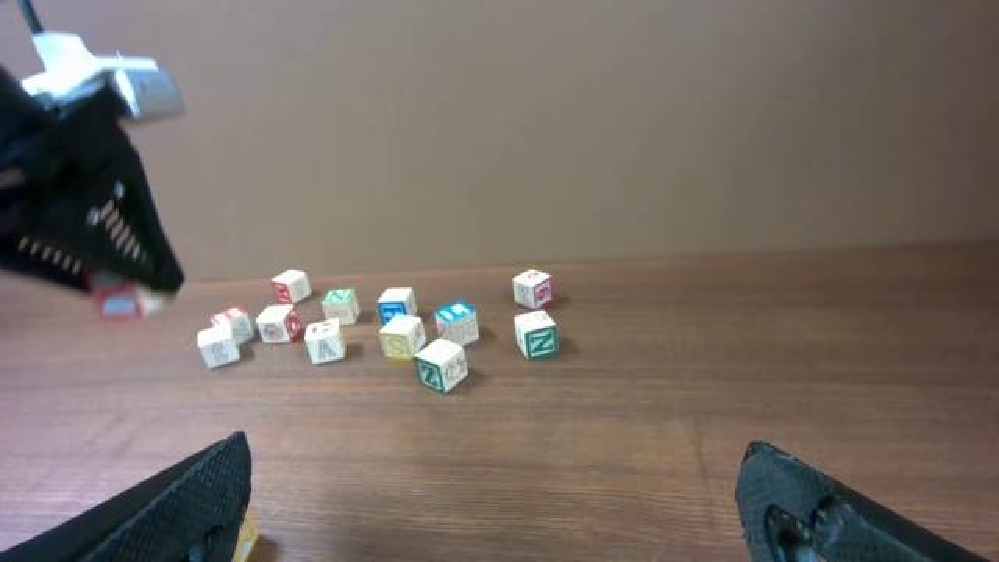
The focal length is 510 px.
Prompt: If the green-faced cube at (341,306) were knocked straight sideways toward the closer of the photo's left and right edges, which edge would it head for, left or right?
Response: left

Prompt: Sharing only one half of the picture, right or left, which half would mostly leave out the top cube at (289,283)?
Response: right

